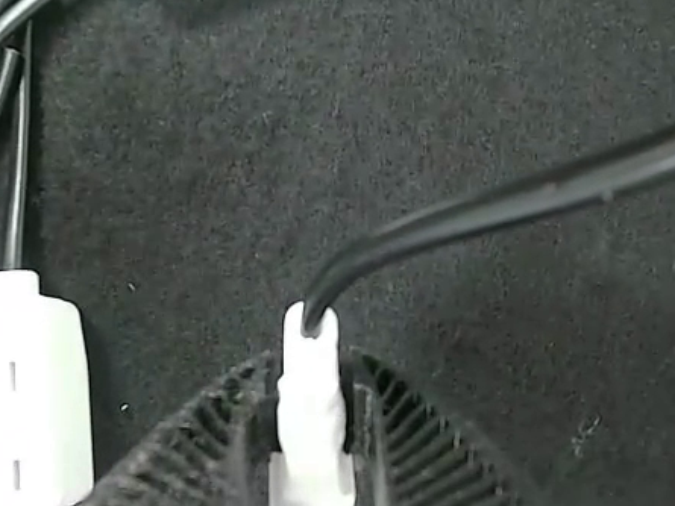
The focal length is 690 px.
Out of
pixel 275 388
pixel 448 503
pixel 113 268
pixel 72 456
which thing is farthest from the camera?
pixel 113 268

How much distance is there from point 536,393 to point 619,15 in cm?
9.6

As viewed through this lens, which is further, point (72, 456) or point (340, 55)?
point (340, 55)

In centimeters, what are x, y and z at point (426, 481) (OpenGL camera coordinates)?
(1.2, -3.1, -9.3)

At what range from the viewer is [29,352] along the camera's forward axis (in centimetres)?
15.5

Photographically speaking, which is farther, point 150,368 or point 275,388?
point 150,368

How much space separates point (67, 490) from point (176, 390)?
33 mm

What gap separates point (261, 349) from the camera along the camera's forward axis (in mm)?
170

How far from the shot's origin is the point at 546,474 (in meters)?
0.163

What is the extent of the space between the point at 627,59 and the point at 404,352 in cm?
9.1

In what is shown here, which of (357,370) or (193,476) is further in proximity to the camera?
(357,370)

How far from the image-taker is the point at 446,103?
0.174 metres

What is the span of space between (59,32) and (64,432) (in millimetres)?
100

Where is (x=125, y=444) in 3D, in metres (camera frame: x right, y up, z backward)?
(-0.052, -0.047, -0.170)

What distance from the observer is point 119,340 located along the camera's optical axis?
172 millimetres

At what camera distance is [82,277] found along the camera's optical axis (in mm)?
174

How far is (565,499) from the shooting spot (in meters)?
0.162

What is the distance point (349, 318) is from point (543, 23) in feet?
0.290

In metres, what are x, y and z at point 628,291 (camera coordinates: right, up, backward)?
(0.071, -0.009, -0.166)

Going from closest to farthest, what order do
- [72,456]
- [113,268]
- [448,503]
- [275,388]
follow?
[448,503] < [275,388] < [72,456] < [113,268]

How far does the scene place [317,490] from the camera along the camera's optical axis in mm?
122

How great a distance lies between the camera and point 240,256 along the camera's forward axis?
0.567 ft
